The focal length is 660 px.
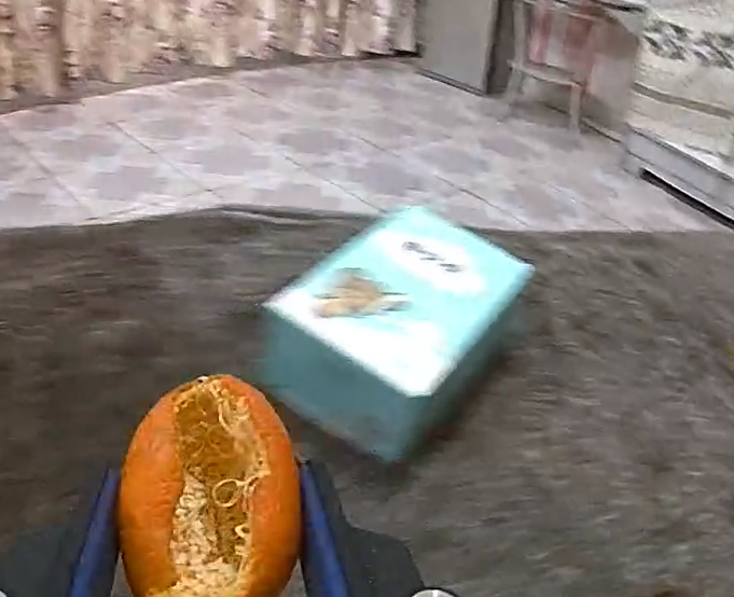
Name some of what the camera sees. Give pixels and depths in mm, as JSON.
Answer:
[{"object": "bench", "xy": [13, 323], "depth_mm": 284}]

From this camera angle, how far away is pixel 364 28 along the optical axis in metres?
2.744

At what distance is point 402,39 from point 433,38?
0.173 meters

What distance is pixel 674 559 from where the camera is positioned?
249mm

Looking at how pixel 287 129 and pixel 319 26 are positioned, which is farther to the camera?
pixel 319 26

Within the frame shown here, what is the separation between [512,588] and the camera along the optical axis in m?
0.229

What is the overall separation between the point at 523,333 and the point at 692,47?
193.1 cm

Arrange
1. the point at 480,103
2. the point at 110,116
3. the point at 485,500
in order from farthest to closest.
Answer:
the point at 480,103
the point at 110,116
the point at 485,500

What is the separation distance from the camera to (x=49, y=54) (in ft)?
6.313

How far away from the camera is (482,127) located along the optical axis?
7.627 ft

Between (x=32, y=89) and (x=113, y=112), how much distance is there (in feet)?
0.982

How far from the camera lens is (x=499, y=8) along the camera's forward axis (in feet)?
8.221

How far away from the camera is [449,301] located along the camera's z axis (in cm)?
28.3

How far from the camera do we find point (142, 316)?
30.8 cm

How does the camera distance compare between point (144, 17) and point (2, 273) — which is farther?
point (144, 17)

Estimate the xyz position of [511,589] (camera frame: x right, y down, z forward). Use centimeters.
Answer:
(5.8, 10.6, 22.9)

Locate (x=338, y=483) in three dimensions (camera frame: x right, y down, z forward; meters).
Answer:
(-0.009, 0.072, 0.255)

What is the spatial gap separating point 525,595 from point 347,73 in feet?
8.682
